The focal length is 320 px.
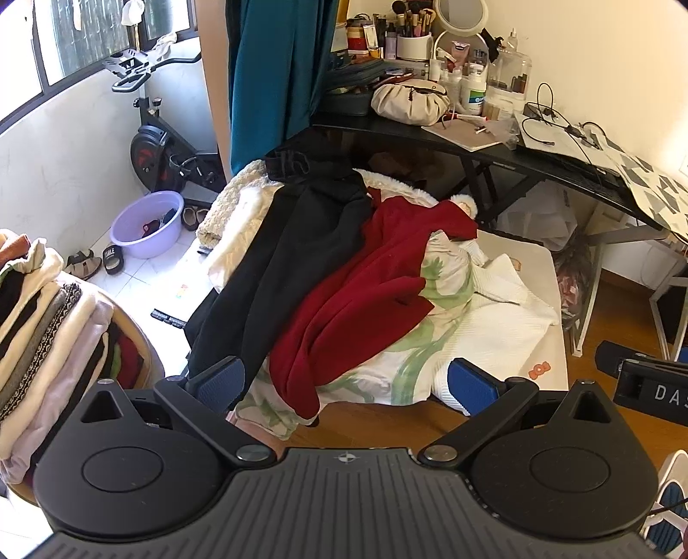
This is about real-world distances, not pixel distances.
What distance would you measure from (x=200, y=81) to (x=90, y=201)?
36.90 inches

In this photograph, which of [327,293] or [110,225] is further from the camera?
[110,225]

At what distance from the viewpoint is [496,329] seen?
1.945ft

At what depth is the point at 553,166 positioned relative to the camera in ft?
2.244

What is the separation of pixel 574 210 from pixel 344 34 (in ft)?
3.907

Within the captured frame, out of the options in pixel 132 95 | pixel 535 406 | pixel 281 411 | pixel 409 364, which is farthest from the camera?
pixel 132 95

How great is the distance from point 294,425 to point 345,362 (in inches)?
14.38

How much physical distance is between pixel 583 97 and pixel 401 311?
1221 mm

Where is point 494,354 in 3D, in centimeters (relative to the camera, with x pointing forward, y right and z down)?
(55.5, 28.4, 13.9)

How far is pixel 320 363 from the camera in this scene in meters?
0.542

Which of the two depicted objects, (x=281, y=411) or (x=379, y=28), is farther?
(x=379, y=28)

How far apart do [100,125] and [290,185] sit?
4.949 ft

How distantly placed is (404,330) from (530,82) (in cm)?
105.5

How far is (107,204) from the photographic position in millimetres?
1516

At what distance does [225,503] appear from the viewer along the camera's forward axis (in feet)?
0.142

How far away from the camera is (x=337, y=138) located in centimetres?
110.1

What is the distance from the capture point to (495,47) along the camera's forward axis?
77.3cm

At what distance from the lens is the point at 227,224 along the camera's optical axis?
26.43 inches

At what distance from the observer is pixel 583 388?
7.5 centimetres

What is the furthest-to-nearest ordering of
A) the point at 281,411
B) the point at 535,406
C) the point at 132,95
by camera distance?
the point at 132,95, the point at 281,411, the point at 535,406

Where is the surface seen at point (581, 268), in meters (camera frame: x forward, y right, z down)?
(1.050, 0.968, -0.056)

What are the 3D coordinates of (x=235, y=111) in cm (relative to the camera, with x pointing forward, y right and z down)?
(70.7, -28.5, -44.4)

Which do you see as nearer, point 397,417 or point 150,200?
point 397,417
